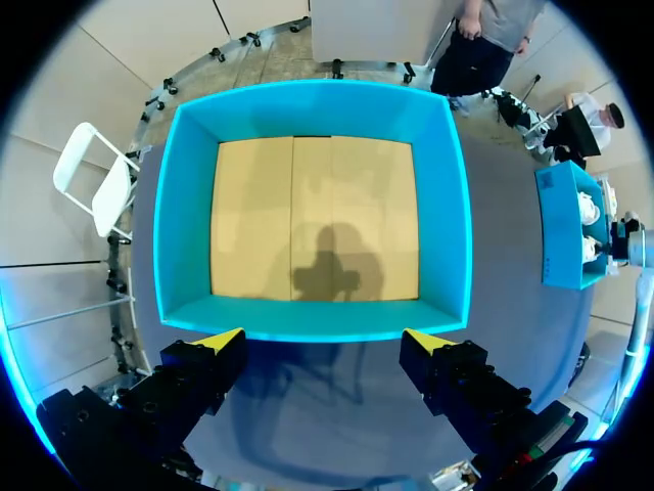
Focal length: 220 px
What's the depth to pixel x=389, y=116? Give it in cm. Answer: 26.3 centimetres.
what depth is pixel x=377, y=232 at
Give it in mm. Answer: 338 millimetres.
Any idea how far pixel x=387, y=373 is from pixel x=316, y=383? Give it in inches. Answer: 5.3 inches.
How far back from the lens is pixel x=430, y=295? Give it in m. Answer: 0.297 metres.
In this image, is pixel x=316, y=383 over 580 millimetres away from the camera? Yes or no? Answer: No.
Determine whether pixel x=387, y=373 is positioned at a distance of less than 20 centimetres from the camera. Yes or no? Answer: No.
